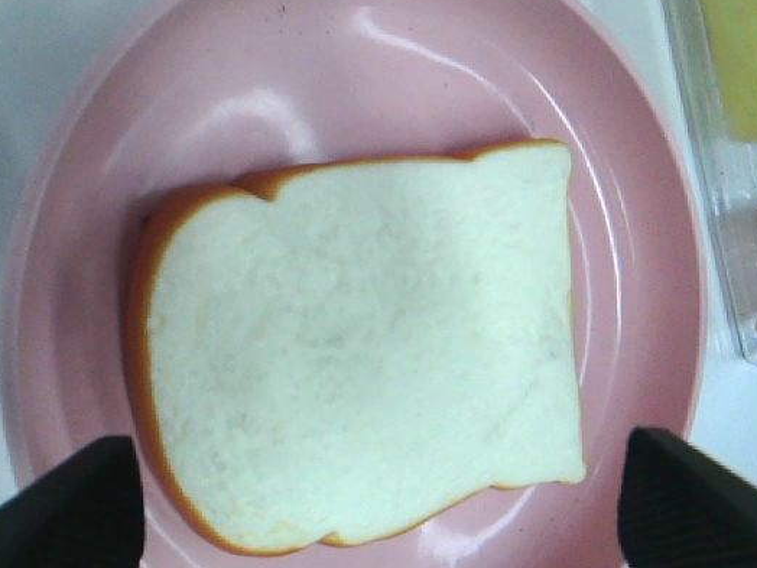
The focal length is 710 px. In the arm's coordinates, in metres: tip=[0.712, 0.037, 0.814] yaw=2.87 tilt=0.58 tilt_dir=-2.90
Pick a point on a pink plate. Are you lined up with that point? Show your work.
Pink plate: at (246, 74)
Going straight down, the gripper lands at: (256, 406)
Offset right in the picture ~ 0.003 m
Offset up in the picture ~ 0.081 m
Picture right, in the arm's axes = (cos(yaw), sin(yaw)) = (cos(2.87), sin(2.87)) = (-0.963, 0.268)
Picture up, in the arm's axes = (-sin(yaw), cos(yaw)) = (-0.268, -0.963)
Move = offset right * picture right + offset up * picture up = 0.003 * (-0.963, 0.268) + 0.081 * (-0.268, -0.963) = (-0.025, -0.077) m
New position = tip + move = (0.712, 0.037) + (-0.025, -0.077) = (0.687, -0.040) m
Length of the move = sqrt((-0.025)**2 + (-0.077)**2) = 0.081 m
Lined up (within 0.02 m)? 0.081 >= 0.02, so no
